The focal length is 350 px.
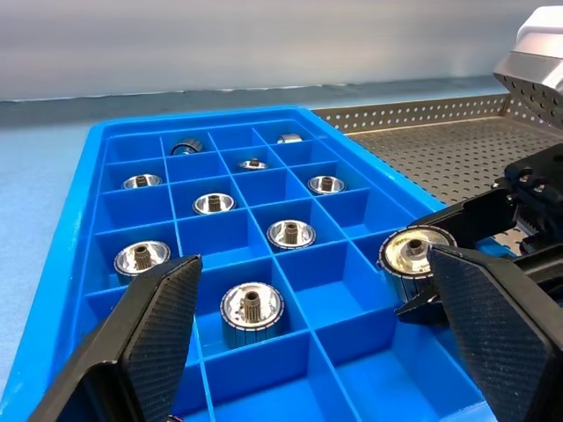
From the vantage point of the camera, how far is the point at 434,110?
0.541 metres

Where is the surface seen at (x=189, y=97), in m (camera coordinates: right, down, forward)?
(-0.165, -0.208, 0.610)

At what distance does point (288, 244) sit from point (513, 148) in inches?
16.55

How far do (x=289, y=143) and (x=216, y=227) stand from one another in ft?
0.490

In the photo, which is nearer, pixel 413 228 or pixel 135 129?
pixel 413 228

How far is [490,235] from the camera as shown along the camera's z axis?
0.186m

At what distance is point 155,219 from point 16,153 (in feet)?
0.829

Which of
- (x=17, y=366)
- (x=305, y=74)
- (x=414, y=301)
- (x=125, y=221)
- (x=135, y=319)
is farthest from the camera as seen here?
(x=305, y=74)

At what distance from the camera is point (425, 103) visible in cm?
52.9

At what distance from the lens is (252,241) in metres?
0.249

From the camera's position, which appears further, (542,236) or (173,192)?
(173,192)

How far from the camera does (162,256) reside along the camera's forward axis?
0.728 ft

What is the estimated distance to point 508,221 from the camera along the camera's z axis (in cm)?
18.3

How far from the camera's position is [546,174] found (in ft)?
0.518

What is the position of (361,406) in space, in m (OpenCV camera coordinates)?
(0.038, 0.094, 0.168)

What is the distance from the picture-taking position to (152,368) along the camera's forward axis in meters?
0.070

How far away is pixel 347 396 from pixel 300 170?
0.686 feet

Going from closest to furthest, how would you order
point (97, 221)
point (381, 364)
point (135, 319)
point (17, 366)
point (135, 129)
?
point (135, 319), point (17, 366), point (381, 364), point (97, 221), point (135, 129)

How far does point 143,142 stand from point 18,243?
144 millimetres

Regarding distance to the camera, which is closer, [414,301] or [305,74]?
[414,301]

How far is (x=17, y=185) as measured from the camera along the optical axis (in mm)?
342

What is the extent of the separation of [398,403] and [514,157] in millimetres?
414

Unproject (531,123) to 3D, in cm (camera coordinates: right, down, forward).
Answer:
(40.5, -14.8, 55.6)
